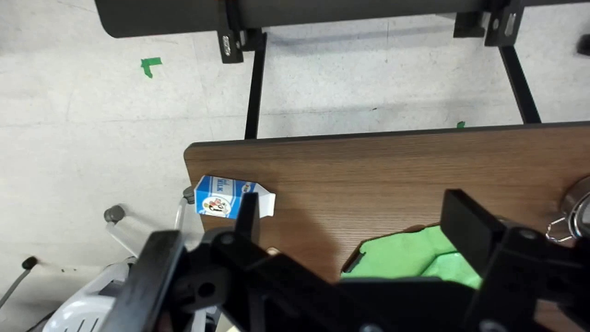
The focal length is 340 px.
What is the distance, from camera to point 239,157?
1.565ft

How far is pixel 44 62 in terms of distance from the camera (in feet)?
4.260

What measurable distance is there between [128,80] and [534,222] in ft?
4.330

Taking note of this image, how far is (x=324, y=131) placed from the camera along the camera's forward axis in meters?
1.207

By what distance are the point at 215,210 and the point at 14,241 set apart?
1922 mm

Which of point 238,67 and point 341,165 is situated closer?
point 341,165

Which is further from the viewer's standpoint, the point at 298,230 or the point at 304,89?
the point at 304,89

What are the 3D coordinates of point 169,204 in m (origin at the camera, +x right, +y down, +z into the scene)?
(-0.562, 0.169, 1.507)

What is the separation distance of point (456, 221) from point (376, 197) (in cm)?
32.9

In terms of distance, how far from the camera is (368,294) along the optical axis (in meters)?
0.088

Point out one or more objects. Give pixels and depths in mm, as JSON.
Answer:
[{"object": "milk carton", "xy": [221, 196], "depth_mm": 459}]

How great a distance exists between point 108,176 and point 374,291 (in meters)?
1.640

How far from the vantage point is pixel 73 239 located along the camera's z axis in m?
1.706

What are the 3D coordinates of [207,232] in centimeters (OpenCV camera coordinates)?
(-14.4, 10.6, 54.8)

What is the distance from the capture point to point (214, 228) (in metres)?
0.537

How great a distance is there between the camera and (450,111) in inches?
43.61

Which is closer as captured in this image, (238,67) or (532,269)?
(532,269)

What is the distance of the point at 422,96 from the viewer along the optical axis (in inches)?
43.26
